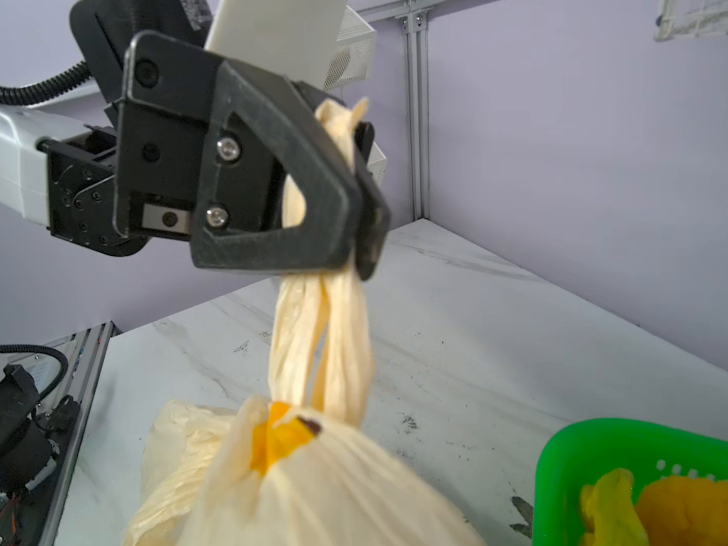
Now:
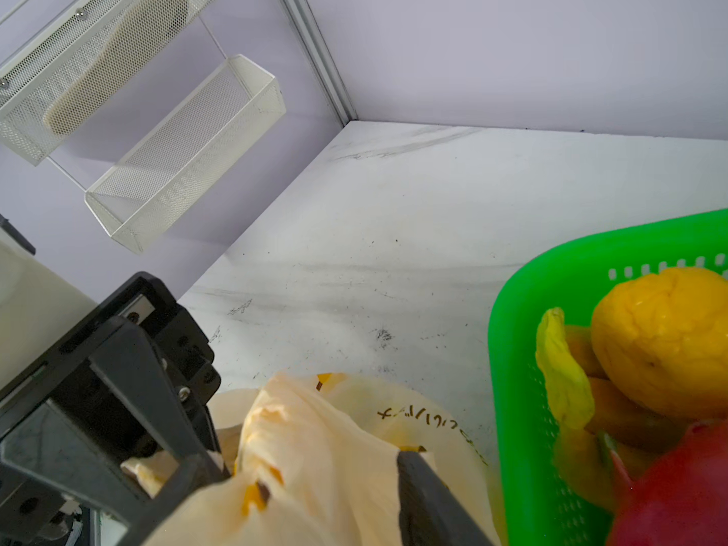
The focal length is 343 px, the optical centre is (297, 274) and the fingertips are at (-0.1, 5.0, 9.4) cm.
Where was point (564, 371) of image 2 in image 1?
[629, 525]
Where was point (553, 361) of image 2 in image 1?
[621, 512]
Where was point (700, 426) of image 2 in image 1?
out of view
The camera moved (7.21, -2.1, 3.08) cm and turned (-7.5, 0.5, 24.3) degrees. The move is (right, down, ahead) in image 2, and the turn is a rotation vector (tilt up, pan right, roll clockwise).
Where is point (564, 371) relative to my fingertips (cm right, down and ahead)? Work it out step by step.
In image 1: (629, 525)
Lens distortion: small
With the camera's turn undone = (629, 525) rotated by (7.5, -0.5, -24.3) degrees = (665, 318)
Shift in x = 665 - 564 = 101 px
Pixels from centre = 665 - 297 = 368 px
Depth = (focal length * move right - pixels from centre * move ahead) / shift = (343 * 7.21 - 368 * 3.08) / 101 = (2473.03 - 1133.44) / 101 = 1339.59 / 101 = 13.3 cm
Right of the camera ≈ 10.4 cm
Down from the camera ≈ 3.6 cm
From the fingertips = (right, down, depth) - fingertips = (10.4, 3.6, 13.3) - (-0.1, 5.0, 9.4) = (10.5, -1.4, 3.9) cm
Between the fingers? no
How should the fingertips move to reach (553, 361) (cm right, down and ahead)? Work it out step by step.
In image 1: (621, 512)
Lens distortion: small
With the camera's turn undone = (621, 512) rotated by (7.5, -0.5, -24.3) degrees = (655, 311)
Shift in x = 655 - 553 = 102 px
Pixels from centre = 655 - 297 = 358 px
Depth = (focal length * move right - pixels from centre * move ahead) / shift = (343 * 7.21 - 358 * 3.08) / 102 = (2473.03 - 1102.64) / 102 = 1370.39 / 102 = 13.4 cm
Right of the camera ≈ 10.1 cm
Down from the camera ≈ 3.2 cm
From the fingertips = (right, down, depth) - fingertips = (10.1, 3.2, 13.4) - (-0.1, 5.0, 9.4) = (10.2, -1.8, 4.0) cm
Between the fingers? no
